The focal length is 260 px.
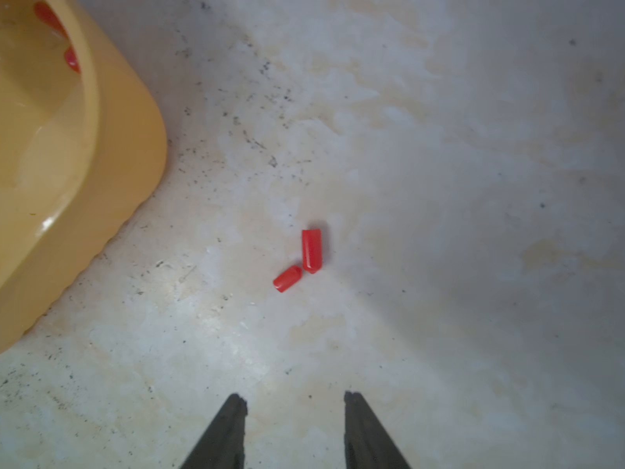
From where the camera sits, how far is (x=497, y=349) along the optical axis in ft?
0.518

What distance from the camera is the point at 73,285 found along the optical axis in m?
0.173

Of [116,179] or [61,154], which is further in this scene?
[61,154]

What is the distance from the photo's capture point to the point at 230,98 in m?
0.157

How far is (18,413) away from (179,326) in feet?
0.522

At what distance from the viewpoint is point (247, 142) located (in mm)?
158

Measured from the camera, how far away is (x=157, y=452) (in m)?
0.179

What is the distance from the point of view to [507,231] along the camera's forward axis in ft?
0.501

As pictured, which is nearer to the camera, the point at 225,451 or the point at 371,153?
the point at 225,451

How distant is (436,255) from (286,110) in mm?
117

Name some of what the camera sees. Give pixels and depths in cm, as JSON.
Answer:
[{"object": "worktop", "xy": [474, 183], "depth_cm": 15.2}]

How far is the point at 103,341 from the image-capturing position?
17.6 centimetres

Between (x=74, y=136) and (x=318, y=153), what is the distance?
15.8 centimetres

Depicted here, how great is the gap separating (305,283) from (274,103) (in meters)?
0.102

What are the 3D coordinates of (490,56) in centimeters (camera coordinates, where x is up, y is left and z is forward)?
(8.6, -9.2, 14.7)

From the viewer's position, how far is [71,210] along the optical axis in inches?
3.94

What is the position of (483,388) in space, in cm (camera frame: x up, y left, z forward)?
(-8.6, -10.2, 16.0)
